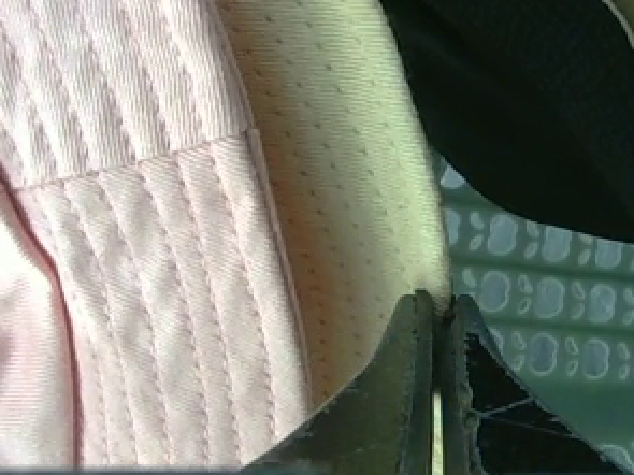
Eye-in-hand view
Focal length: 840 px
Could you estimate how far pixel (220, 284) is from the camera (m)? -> About 0.178 meters.
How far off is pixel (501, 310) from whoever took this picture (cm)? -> About 31.3 centimeters.
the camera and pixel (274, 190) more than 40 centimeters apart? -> No.
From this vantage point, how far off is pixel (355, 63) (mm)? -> About 157 millimeters.
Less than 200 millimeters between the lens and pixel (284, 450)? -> Yes.
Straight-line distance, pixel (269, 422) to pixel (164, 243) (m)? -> About 0.043 meters.
